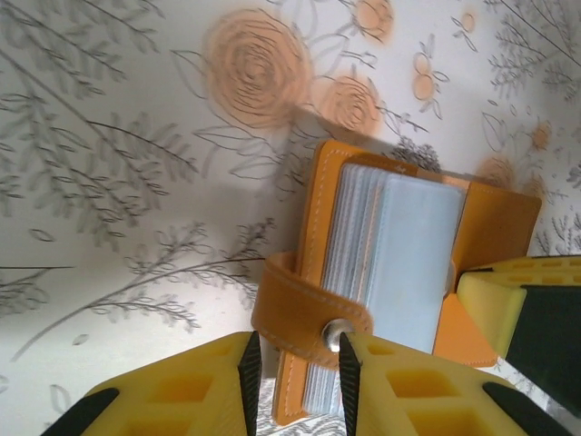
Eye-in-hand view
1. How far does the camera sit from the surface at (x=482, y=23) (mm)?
172
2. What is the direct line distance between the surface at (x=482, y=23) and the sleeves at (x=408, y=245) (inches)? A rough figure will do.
5
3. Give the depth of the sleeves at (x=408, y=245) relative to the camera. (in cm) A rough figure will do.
14
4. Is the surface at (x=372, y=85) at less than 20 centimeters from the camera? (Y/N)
Y
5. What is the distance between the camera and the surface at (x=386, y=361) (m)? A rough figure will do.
0.07
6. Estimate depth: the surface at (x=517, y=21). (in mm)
185
